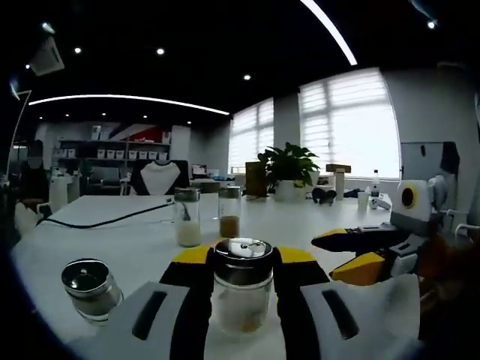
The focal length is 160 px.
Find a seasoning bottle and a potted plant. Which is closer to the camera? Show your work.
Seasoning bottle: at (229, 195), depth ≈ 36.0 cm
Potted plant: at (289, 166), depth ≈ 92.0 cm
Depths: 36.0 < 92.0
Answer: seasoning bottle
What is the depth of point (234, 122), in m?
4.290
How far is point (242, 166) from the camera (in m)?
3.946
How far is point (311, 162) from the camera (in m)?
0.882
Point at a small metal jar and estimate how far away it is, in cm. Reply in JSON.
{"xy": [242, 260], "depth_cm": 9.0}
